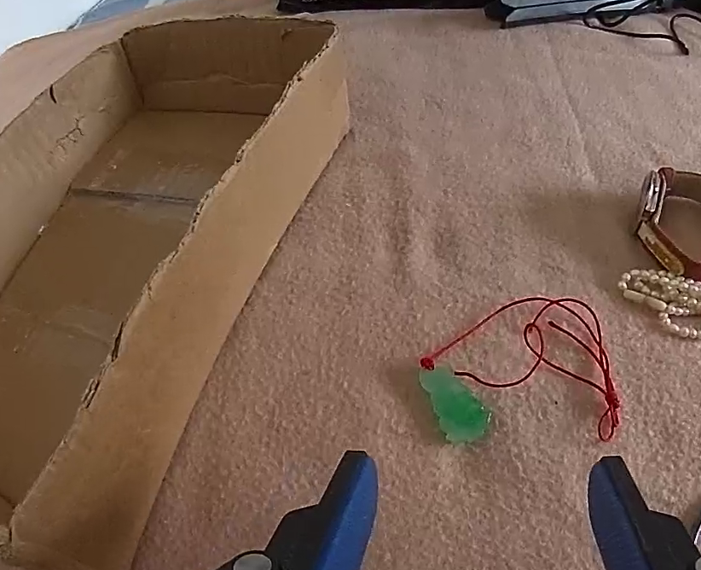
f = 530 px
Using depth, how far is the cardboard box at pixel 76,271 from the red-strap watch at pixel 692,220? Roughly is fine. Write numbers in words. thirty centimetres
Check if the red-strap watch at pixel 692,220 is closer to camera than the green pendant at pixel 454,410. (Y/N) N
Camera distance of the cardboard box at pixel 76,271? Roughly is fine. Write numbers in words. twenty-four centimetres
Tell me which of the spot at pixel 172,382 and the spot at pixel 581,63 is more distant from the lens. the spot at pixel 581,63
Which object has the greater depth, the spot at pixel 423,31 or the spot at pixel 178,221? the spot at pixel 423,31
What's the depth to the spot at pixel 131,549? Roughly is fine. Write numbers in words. sixteen centimetres
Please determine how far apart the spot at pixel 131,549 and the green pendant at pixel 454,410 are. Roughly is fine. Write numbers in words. thirteen centimetres
